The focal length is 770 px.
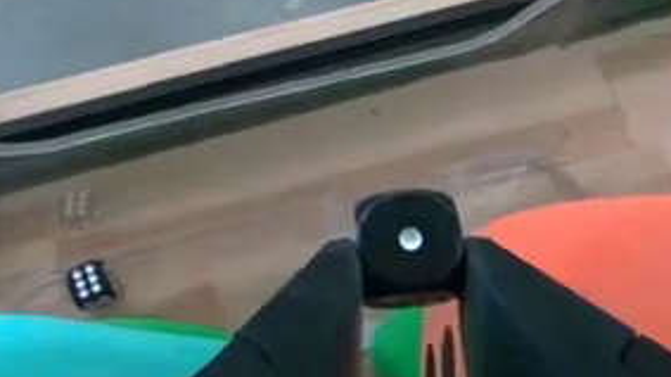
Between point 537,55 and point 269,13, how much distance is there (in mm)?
1019

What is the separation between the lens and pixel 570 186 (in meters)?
0.303

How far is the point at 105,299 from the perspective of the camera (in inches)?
11.30

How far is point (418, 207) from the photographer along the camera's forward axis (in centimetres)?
10.3

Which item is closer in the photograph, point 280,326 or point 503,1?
point 280,326

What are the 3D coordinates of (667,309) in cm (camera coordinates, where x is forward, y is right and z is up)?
(12.5, 5.4, -2.0)

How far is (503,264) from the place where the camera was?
0.097 metres

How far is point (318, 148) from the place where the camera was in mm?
309

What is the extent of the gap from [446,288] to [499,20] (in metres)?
0.240

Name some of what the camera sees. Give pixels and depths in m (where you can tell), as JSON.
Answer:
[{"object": "clear tray", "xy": [629, 8]}, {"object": "small black die", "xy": [406, 243], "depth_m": 0.101}]

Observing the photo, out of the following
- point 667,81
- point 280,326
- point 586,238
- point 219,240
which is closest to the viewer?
point 280,326

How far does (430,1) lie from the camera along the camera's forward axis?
1.038 feet

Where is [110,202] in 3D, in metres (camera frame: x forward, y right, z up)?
(0.302, -0.088, -0.005)

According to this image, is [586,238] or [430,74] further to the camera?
[430,74]

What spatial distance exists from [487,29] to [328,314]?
25.8cm

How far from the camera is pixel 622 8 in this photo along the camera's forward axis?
32.3 cm

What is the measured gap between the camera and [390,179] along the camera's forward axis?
0.999 feet

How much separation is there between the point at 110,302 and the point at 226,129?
0.080m
